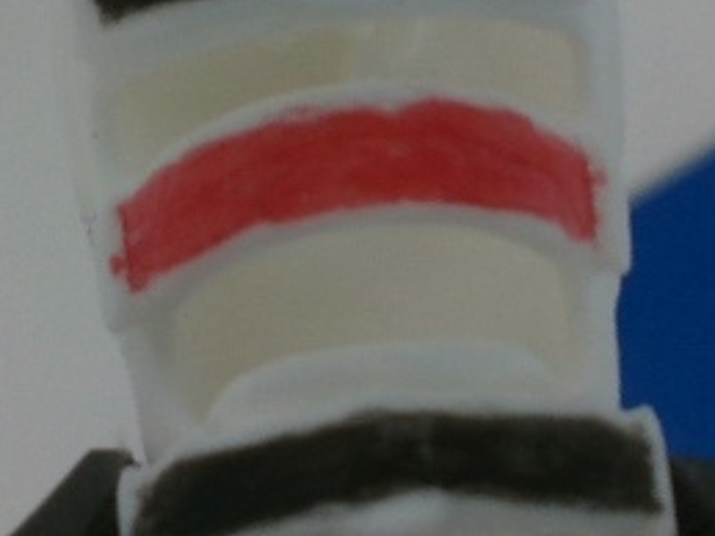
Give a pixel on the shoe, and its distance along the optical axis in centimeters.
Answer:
[363,244], 10.7 centimeters

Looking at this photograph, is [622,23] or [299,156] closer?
[299,156]

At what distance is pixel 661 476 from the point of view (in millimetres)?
110

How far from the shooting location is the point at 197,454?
3.96 inches

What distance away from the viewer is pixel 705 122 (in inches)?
8.84

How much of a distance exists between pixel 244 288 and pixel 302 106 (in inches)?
0.65

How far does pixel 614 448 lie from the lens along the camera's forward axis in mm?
104

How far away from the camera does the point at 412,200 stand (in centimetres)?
10.7

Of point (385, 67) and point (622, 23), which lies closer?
point (385, 67)

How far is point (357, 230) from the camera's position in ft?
0.351

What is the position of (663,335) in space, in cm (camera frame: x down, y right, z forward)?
(1.2, 5.4, 22.1)

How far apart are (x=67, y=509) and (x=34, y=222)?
14.7cm

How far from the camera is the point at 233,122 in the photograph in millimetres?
107

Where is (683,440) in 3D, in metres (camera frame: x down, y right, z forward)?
(0.030, 0.057, 0.223)

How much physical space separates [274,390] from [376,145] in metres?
0.023

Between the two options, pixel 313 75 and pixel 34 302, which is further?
pixel 34 302

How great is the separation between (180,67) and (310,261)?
0.022 meters

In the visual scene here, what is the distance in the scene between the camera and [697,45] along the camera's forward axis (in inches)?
8.79
